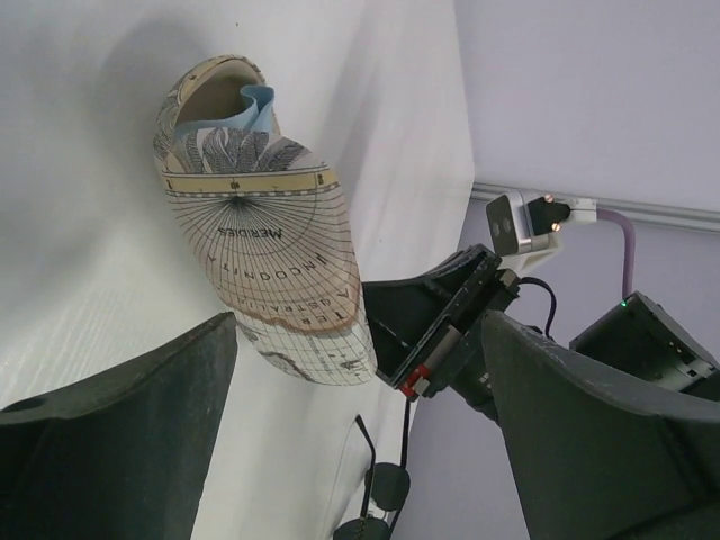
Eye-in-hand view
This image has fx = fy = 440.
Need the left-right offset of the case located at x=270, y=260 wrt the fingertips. 3.0 cm to the left
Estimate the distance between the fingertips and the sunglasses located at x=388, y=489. 42.3 cm
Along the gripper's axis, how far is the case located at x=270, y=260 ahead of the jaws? 2.2 cm
